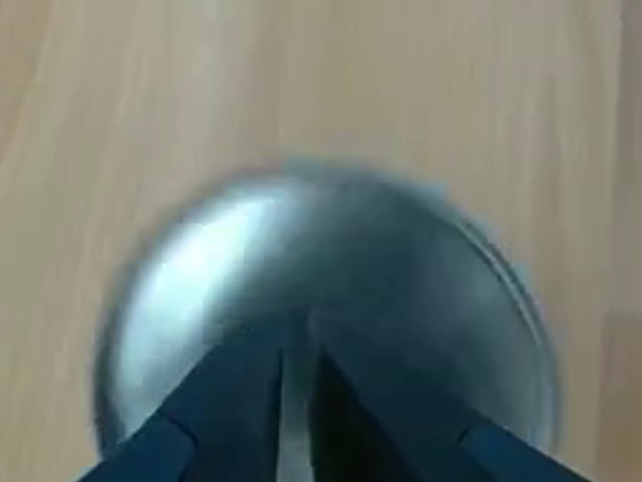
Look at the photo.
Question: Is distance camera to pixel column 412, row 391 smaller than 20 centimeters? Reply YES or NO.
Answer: YES

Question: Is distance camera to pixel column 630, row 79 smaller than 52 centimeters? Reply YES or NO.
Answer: YES

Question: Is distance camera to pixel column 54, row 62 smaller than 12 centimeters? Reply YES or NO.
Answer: NO

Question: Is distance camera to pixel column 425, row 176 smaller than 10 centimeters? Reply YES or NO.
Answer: NO

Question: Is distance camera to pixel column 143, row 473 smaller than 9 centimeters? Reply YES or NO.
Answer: YES

